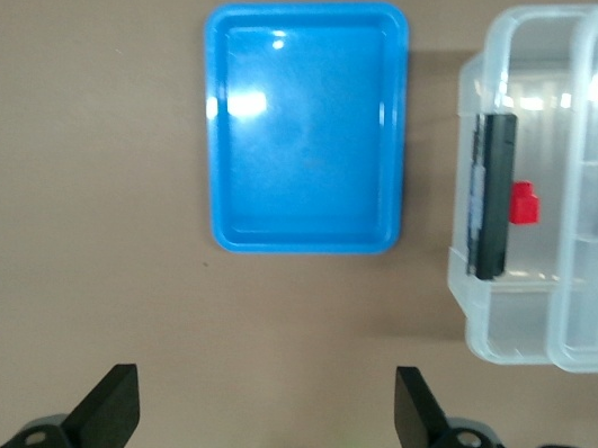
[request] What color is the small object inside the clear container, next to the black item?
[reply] Bright red
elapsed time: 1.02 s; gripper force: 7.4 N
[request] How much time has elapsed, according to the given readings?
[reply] 1.02 s
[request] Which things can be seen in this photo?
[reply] A blue tray, a clear plastic container holding a long black object and a small red object, and two black gripper fingers on a tan surface.
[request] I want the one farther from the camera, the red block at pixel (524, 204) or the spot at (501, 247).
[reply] Out of the red block at pixel (524, 204) and the spot at (501, 247), the one further from the camera is the red block at pixel (524, 204).
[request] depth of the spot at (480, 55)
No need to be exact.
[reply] Seen from the camera, the spot at (480, 55) lies at a depth of 541 millimetres.
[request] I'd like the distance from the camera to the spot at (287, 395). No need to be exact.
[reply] The z-distance from the camera to the spot at (287, 395) is 701 millimetres.
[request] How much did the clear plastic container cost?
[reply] The photo doesn't show a price, so I can't tell what the container cost.
